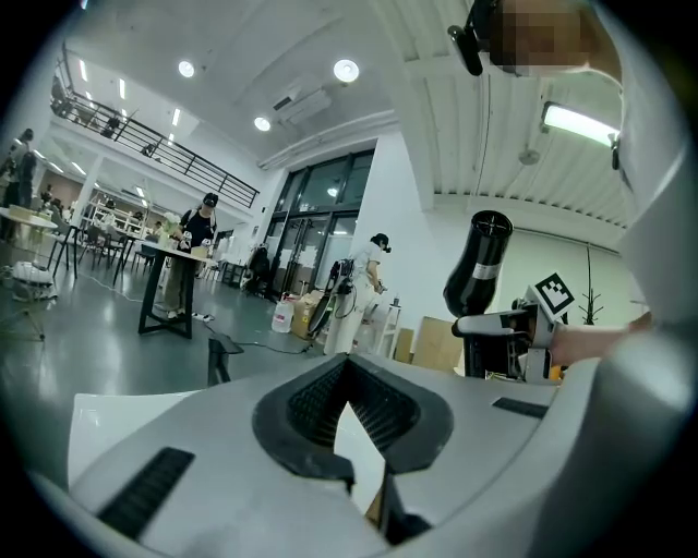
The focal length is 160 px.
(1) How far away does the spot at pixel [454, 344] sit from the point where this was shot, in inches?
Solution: 72.1
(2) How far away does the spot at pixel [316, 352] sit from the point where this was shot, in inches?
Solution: 72.6
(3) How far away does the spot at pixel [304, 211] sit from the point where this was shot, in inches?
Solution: 161.6
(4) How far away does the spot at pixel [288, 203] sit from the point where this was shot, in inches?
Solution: 189.7
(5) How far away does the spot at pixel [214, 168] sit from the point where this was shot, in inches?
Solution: 151.0
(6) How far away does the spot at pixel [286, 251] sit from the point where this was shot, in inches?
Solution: 170.2
